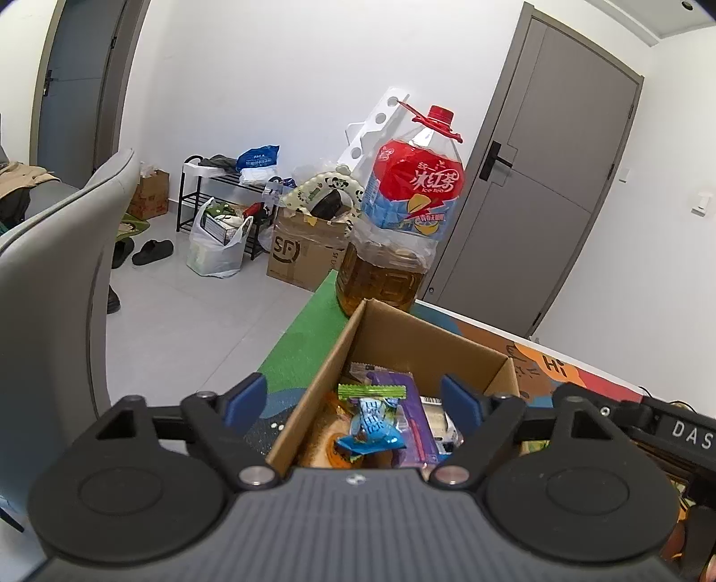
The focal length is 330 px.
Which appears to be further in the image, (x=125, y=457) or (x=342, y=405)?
(x=342, y=405)

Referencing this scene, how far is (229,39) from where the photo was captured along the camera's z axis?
4.906ft

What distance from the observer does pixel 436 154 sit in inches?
13.46

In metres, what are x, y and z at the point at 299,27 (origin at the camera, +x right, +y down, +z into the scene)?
(-0.315, -1.555, 1.422)

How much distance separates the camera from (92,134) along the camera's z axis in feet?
5.435

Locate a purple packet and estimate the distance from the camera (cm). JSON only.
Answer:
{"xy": [416, 417], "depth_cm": 23.5}

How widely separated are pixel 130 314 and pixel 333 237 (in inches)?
41.09

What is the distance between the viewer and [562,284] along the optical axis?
69.87 inches

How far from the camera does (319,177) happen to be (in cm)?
146.9

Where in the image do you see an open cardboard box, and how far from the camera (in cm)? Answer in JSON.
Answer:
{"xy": [430, 345], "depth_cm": 30.1}

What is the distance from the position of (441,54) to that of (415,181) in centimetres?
160.3

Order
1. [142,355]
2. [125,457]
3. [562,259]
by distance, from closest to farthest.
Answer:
1. [125,457]
2. [142,355]
3. [562,259]

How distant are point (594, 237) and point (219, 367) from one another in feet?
6.680

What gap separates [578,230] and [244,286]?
1.940 m

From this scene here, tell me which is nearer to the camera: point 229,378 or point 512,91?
point 229,378

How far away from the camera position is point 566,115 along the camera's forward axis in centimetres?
135.8

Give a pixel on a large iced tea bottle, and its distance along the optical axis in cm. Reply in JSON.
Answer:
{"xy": [403, 215], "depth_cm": 37.1}

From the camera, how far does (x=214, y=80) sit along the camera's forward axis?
64.66 inches

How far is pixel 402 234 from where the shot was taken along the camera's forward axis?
38.7 centimetres

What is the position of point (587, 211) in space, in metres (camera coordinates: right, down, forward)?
(1.376, -0.517, 1.565)
